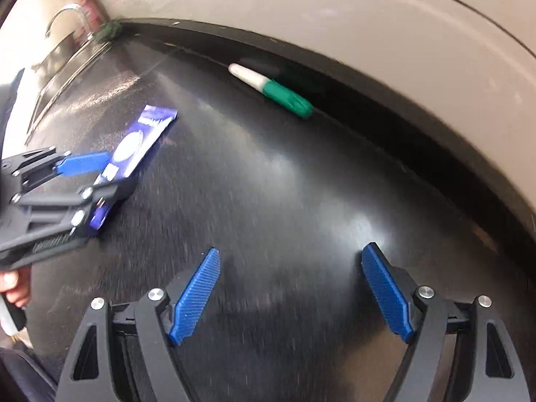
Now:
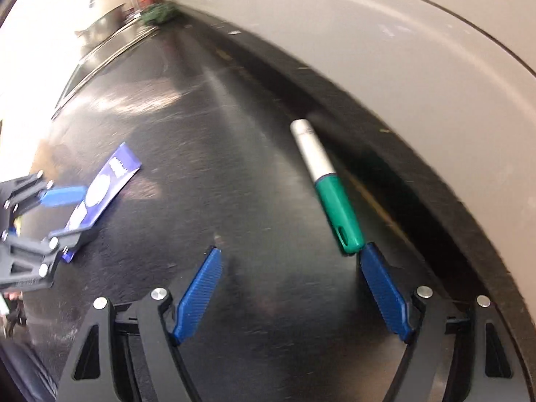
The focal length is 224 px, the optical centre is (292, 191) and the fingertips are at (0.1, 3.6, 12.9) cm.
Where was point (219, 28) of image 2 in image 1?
[162, 24]
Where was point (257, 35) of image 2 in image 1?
[194, 20]
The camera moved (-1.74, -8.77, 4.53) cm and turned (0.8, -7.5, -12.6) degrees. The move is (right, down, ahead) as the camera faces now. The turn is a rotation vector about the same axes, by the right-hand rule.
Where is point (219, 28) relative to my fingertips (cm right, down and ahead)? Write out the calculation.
In image 1: (162, 24)
Lens distortion: too large to triangulate
Estimated depth: about 20.6 cm
Right of the camera: about -8.8 cm
Down from the camera: about -19.6 cm
From the fingertips = (right, down, depth) - fingertips = (-8.8, -19.6, 20.6) - (0.1, 3.6, 12.9) = (-8.9, -23.2, 7.7) cm
Would the fingertips close on that exact spot? no
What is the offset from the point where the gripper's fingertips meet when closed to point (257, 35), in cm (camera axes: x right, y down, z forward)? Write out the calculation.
In image 1: (194, 20)
Lens distortion: too large to triangulate
Estimated depth: about 17.3 cm
Right of the camera: about -3.3 cm
Down from the camera: about -14.8 cm
From the fingertips = (right, down, depth) - fingertips = (-3.3, -14.8, 17.3) - (0.1, 3.6, 12.9) = (-3.4, -18.4, 4.4) cm
Would the fingertips close on that exact spot? no
